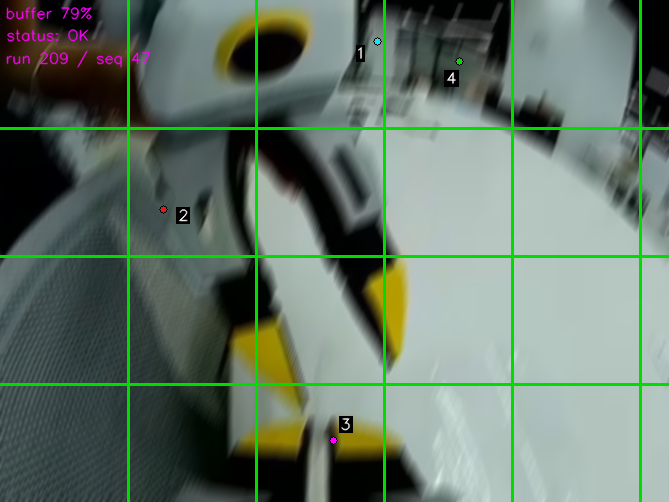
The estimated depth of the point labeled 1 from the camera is 480.7 centimeters.
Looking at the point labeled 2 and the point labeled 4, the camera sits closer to the point labeled 2.
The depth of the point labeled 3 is 8.7 centimeters.
